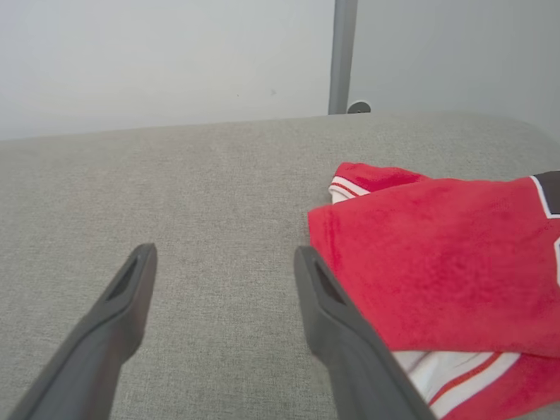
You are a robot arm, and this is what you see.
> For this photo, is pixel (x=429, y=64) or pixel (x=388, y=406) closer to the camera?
pixel (x=388, y=406)
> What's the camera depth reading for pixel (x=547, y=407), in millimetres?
212
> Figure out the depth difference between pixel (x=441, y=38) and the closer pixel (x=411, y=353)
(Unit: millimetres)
454
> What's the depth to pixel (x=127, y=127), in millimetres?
663
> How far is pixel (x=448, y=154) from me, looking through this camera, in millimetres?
385
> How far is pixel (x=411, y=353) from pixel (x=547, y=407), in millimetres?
76
